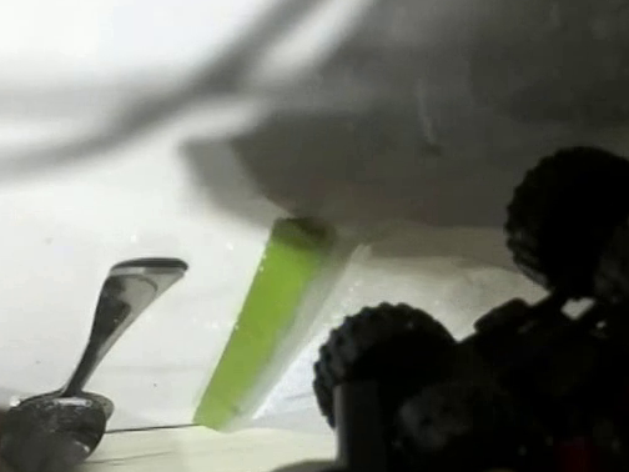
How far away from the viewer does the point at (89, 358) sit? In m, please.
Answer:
Estimated at 0.283 m.
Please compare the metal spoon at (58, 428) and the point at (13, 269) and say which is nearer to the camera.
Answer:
That's the point at (13, 269).
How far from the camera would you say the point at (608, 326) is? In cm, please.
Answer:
That's 16.1 cm.
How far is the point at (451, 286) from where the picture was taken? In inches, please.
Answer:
Approximately 10.6 in.
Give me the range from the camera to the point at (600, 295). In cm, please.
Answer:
It's roughly 16.0 cm from the lens.
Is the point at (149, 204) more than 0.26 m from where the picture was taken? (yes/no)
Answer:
No.
